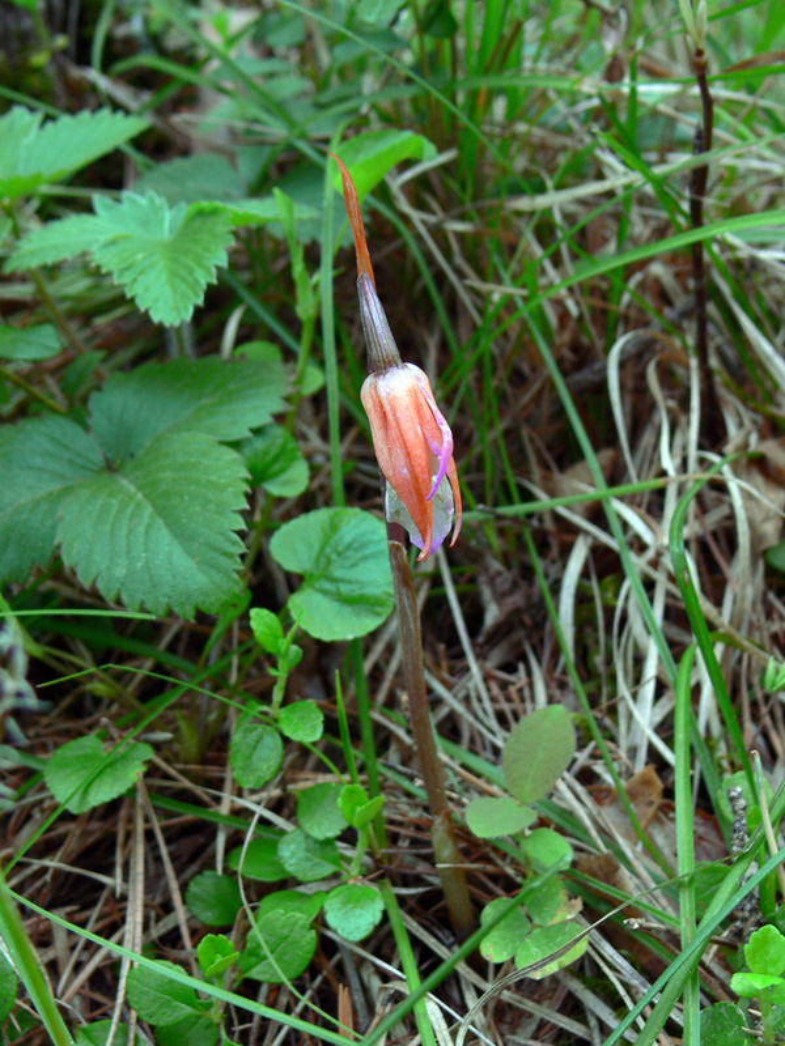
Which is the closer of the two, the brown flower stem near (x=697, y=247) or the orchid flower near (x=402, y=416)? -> orchid flower
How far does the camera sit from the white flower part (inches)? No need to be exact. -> 7
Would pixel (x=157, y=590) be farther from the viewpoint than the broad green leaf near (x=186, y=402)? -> no
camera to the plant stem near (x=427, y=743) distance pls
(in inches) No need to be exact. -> 8
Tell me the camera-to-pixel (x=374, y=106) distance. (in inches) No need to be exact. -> 11
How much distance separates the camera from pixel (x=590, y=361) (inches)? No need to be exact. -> 11
